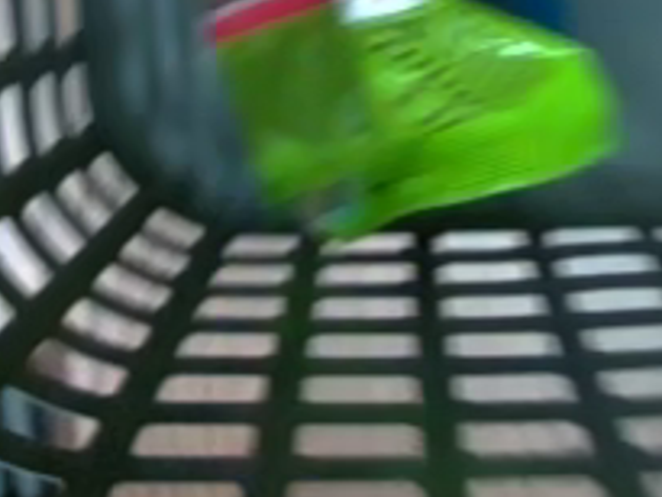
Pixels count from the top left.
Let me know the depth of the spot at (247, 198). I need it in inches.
14.1
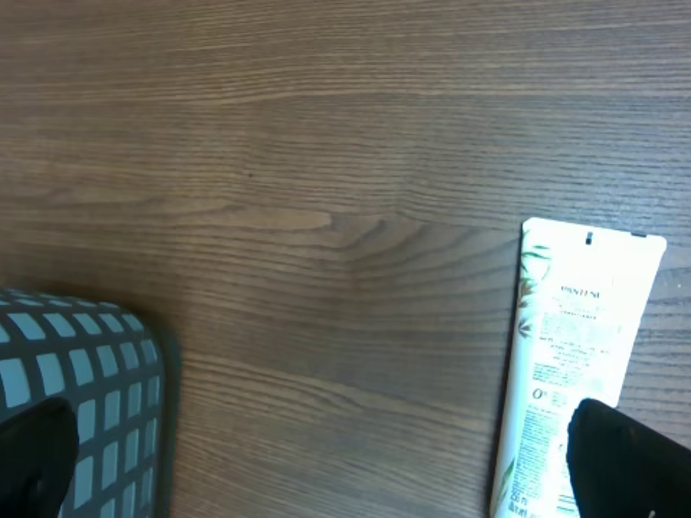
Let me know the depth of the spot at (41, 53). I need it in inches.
16.7
